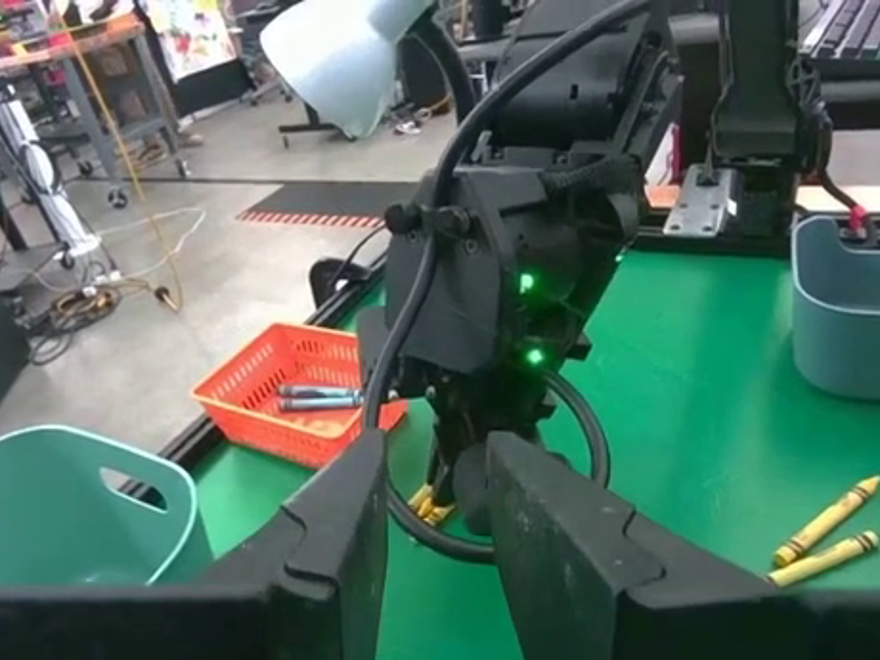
Prompt: Which of the image's two halves, right or left, should you print if you want the yellow crayon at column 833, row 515 out of the print?
Response: Left

Prompt: Sweeping your eyes across from the right edge, would the yellow crayon be seen after or before the midpoint?
Response: Before

